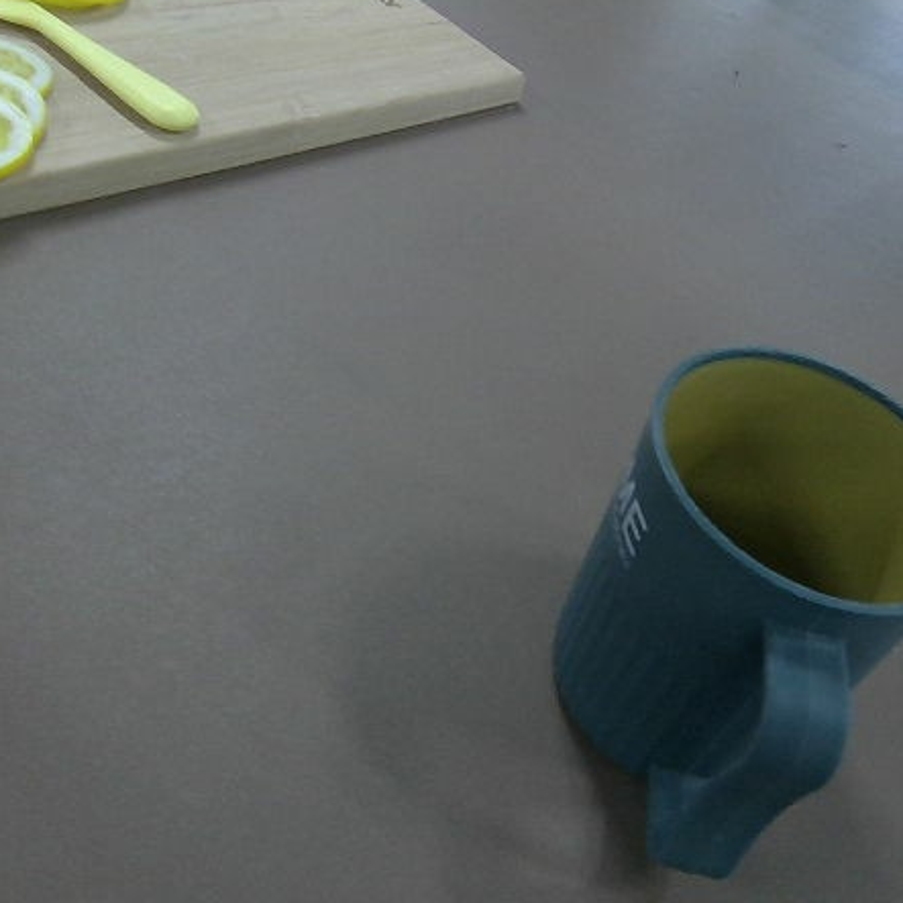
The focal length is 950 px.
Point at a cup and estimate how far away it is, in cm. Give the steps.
Location: (789, 520)
Endpoints: (619, 766), (877, 389)
Size in pixels = sqrt((877 - 619)**2 + (766 - 389)**2) = 457 px
Real size ~ 12.0 cm
Distance from the camera = focal length * real size / size in pixels = 950 * 12.0 / 457 = 24.9 cm
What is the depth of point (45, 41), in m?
0.412
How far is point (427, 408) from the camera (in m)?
0.339
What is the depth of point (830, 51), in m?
0.738
